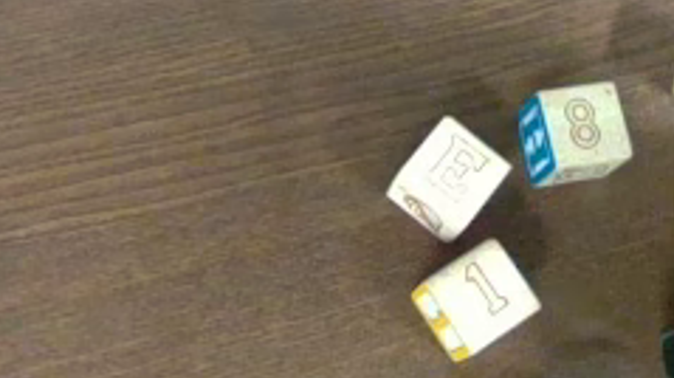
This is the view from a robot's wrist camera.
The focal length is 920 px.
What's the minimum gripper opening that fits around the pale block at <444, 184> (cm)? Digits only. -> 2.9
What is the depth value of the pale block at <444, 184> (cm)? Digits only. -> 32.4
